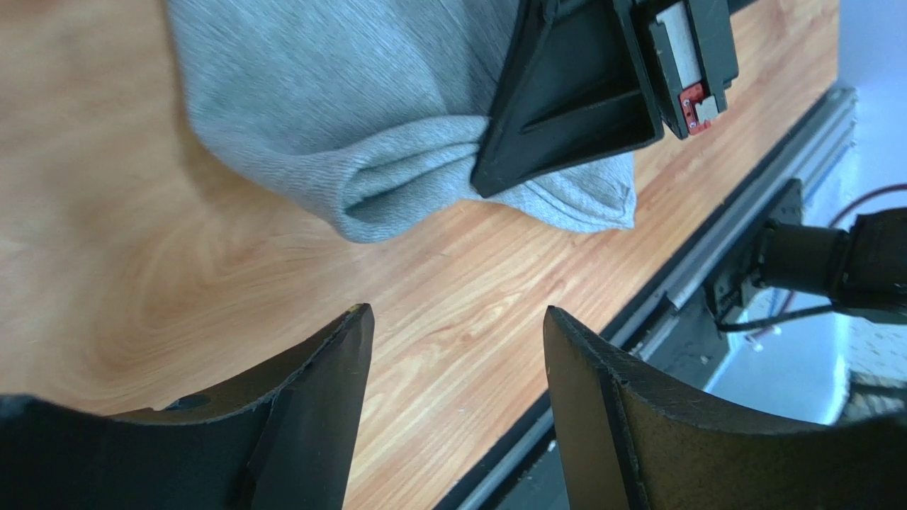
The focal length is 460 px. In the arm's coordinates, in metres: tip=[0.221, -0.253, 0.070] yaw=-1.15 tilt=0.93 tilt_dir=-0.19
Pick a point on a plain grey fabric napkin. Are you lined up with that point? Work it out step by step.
Plain grey fabric napkin: pixel (338, 86)
Going straight down, the gripper lands at: (368, 283)
Error right in the image ≈ -0.013 m
Error up in the image ≈ 0.079 m
Image right, in the arm's axes = (cos(yaw), sin(yaw)) = (cos(-1.15), sin(-1.15)) = (0.408, -0.913)
Image up, in the arm's axes = (-sin(yaw), cos(yaw)) = (0.913, 0.408)
Move = error right × image right + error up × image up = -0.013 × (0.408, -0.913) + 0.079 × (0.913, 0.408) = (0.067, 0.044) m
Goal = tip + move = (0.221, -0.253) + (0.067, 0.044) = (0.288, -0.209) m
Length of the move = √(0.067² + 0.044²) = 0.080 m
Lined up (within 0.02 m)? 0.080 ≥ 0.02, so no
